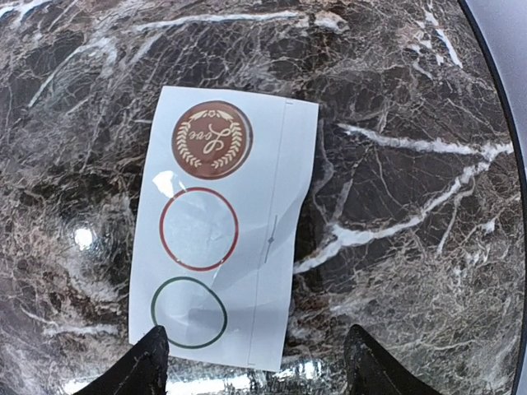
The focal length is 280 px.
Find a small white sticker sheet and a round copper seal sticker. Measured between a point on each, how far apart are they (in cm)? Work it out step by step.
Small white sticker sheet: pixel (231, 152), depth ≈ 11.1 cm
Round copper seal sticker: pixel (212, 133), depth ≈ 11.1 cm
Difference in the image plane ≈ 1.1 cm
Depth difference = 11.1 - 11.1 = 0.0 cm
Total distance = √(difference in the image plane² + depth difference²) = √(1.1² + 0.0²) = 1.1 cm
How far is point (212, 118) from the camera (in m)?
0.111
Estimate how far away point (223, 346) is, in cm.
10.7
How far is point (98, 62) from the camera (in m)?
0.111
